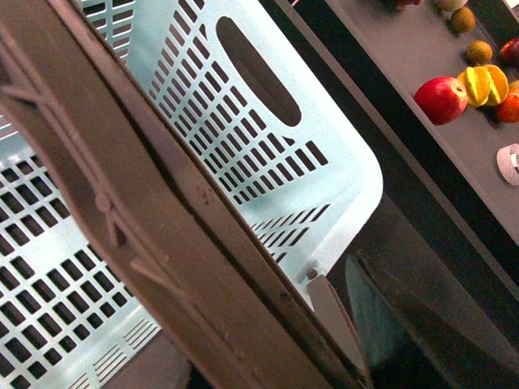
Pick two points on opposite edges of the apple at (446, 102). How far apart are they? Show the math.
Actual size ~ 9.4 cm
Opposite edges: (429, 80), (458, 117)
Size in pixels = sqrt((458 - 429)**2 + (117 - 80)**2) = 47 px
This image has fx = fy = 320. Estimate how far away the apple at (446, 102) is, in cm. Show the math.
Distance = focal length * actual size / size in pixels = 320 * 9.4 / 47 = 64.0 cm
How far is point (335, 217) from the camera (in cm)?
24.1
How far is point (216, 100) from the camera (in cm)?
31.0
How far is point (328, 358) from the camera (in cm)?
7.5
